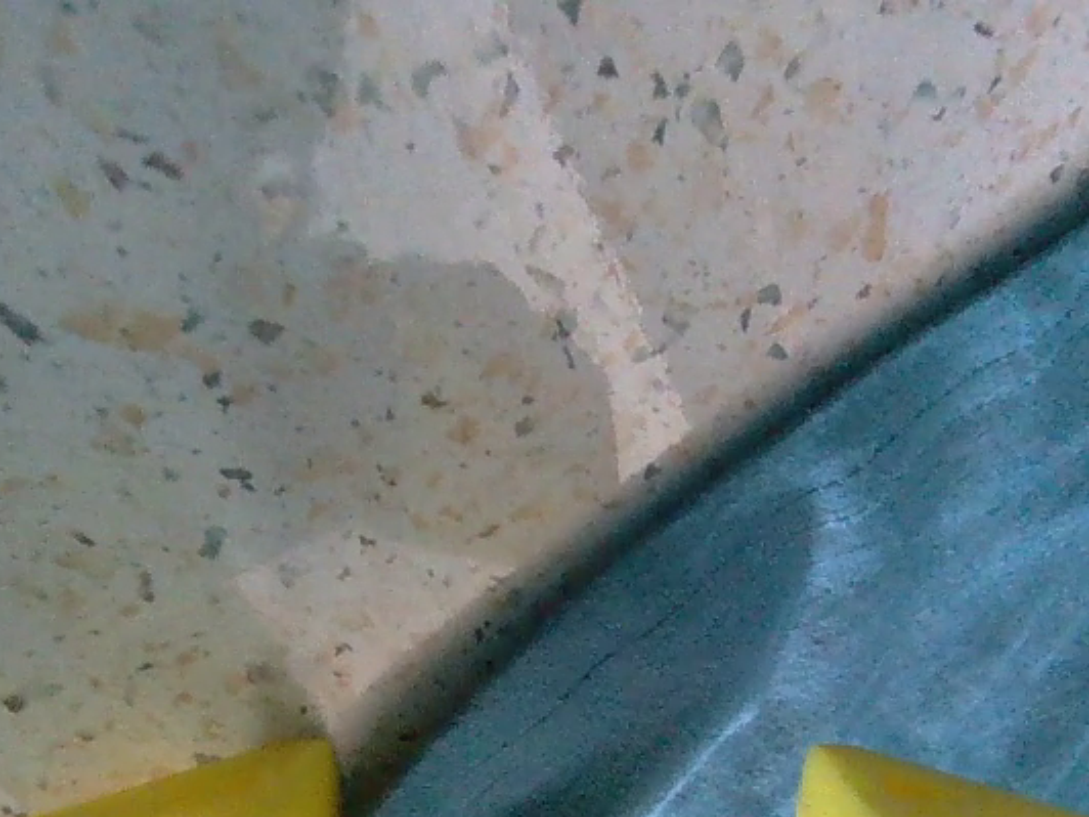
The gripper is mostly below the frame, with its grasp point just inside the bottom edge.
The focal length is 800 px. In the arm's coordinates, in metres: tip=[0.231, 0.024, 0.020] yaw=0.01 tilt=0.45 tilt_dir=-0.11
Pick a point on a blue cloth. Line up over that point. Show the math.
Blue cloth: at (954, 578)
Going straight down, the gripper lands at: (532, 722)
Gap right in the image ≈ 0.073 m
Gap up in the image ≈ 0.000 m
Image right, in the arm's axes = (cos(yaw), sin(yaw)) = (cos(0.01), sin(0.01)) = (1.000, 0.010)
Image up, in the arm's axes = (-sin(yaw), cos(yaw)) = (-0.010, 1.000)
Move = gap right × image right + gap up × image up = 0.073 × (1.000, 0.010) + 0.000 × (-0.010, 1.000) = (0.073, 0.001) m
Target = tip + move = (0.231, 0.024) + (0.073, 0.001) = (0.304, 0.025) m
Distance to move = √(0.073² + 0.001²) = 0.073 m
Lined up already (within 0.02 m)? 0.073 ≥ 0.02, so no
